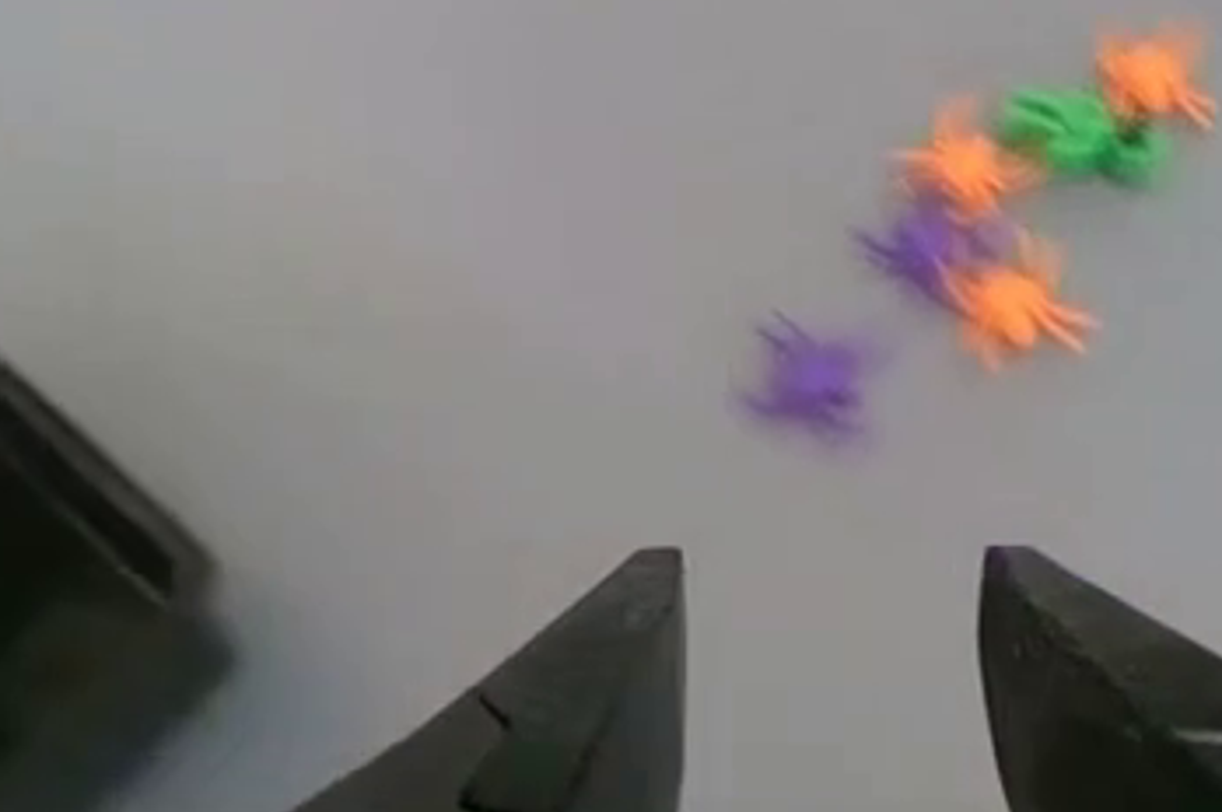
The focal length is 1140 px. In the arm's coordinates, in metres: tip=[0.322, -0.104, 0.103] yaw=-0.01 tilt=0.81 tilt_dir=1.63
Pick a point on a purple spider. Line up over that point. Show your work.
Purple spider: pixel (814, 386)
Where the gripper would land: (832, 773)
Offset right in the image ~ -0.001 m
Offset up in the image ~ 0.079 m
Image right, in the arm's axes = (cos(yaw), sin(yaw)) = (cos(-0.01), sin(-0.01)) = (1.000, -0.010)
Image up, in the arm's axes = (-sin(yaw), cos(yaw)) = (0.010, 1.000)
Move = offset right * image right + offset up * image up = -0.001 * (1.000, -0.010) + 0.079 * (0.010, 1.000) = (0.000, 0.079) m
Goal = tip + move = (0.322, -0.104) + (0.000, 0.079) = (0.322, -0.025) m
Length of the move = sqrt(0.000**2 + 0.079**2) = 0.079 m
Lined up before the move (within 0.02 m)? 0.079 >= 0.02, so no
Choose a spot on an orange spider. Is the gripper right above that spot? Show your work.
Orange spider: pixel (1146, 68)
Where the gripper would land: (832, 773)
Offset right in the image ~ 0.079 m
Offset up in the image ~ 0.159 m
Image right, in the arm's axes = (cos(yaw), sin(yaw)) = (cos(-0.01), sin(-0.01)) = (1.000, -0.010)
Image up, in the arm's axes = (-sin(yaw), cos(yaw)) = (0.010, 1.000)
Move = offset right * image right + offset up * image up = 0.079 * (1.000, -0.010) + 0.159 * (0.010, 1.000) = (0.081, 0.158) m
Goal = tip + move = (0.322, -0.104) + (0.081, 0.158) = (0.403, 0.054) m
Length of the move = sqrt(0.081**2 + 0.158**2) = 0.178 m
Lined up (within 0.02 m)? 0.178 >= 0.02, so no
